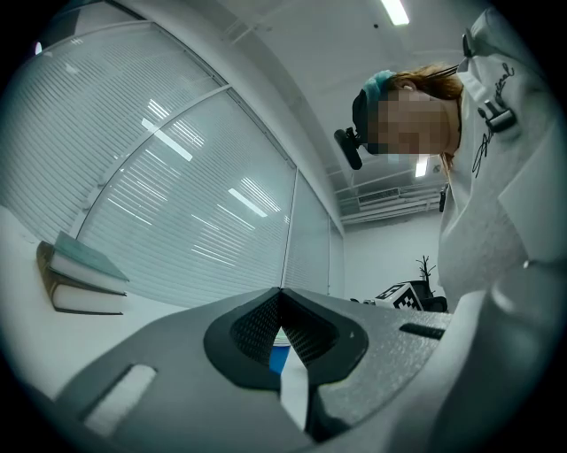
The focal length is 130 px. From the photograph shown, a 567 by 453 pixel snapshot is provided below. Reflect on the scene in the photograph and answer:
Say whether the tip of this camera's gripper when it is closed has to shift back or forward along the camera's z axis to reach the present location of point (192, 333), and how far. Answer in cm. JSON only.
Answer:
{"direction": "back", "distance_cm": 6.1}

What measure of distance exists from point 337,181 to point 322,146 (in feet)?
2.963

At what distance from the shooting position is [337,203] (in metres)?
2.978

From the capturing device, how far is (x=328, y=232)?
6.717 ft

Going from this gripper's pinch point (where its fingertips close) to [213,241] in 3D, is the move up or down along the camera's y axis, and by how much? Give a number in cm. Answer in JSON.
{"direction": "down", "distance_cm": 4.6}

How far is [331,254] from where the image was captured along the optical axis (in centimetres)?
203.6

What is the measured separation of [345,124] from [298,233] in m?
1.978

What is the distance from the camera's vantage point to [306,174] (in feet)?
5.669

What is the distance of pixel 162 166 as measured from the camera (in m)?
0.441

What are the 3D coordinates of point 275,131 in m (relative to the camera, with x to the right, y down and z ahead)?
(-0.063, -0.970, 1.279)

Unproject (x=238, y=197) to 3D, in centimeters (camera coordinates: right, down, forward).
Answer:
(-26.0, -14.4, 78.0)

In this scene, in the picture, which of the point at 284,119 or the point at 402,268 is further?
the point at 402,268

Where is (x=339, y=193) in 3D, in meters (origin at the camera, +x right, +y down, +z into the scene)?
(1.405, -0.689, 3.072)

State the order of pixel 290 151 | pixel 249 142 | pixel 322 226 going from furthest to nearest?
pixel 322 226, pixel 290 151, pixel 249 142

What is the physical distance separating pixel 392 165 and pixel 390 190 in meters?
0.532

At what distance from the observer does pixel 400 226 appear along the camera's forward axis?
2.453 m

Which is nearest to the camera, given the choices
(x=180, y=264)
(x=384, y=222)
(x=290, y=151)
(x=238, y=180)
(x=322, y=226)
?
(x=180, y=264)

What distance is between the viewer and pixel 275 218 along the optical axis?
1026mm

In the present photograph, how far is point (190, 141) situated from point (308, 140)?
2.174 meters

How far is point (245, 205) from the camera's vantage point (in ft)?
2.678

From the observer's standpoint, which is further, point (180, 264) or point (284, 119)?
point (284, 119)

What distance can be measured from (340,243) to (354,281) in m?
0.855

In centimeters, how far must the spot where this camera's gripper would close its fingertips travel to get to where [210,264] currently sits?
58.6

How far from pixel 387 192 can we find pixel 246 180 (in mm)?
2778

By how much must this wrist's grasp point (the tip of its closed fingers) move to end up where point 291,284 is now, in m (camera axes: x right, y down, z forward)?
(0.065, 0.452, 0.902)

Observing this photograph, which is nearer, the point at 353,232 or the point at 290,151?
the point at 290,151

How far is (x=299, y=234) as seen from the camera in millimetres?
1271
